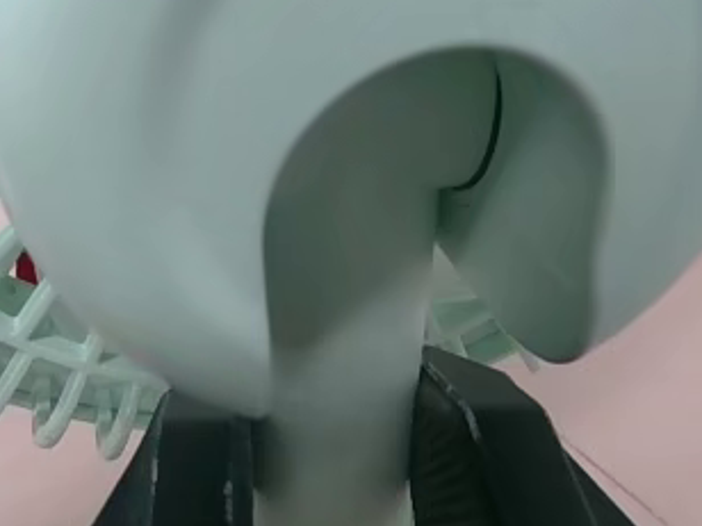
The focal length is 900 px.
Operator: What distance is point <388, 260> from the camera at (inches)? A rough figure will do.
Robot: 3 inches
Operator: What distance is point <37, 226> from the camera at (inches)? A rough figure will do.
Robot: 2 inches
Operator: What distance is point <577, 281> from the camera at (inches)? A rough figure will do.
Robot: 3 inches
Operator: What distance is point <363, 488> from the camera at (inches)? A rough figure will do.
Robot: 3 inches
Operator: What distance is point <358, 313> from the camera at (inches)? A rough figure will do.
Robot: 3 inches
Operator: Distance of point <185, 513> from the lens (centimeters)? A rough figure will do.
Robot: 6 centimeters
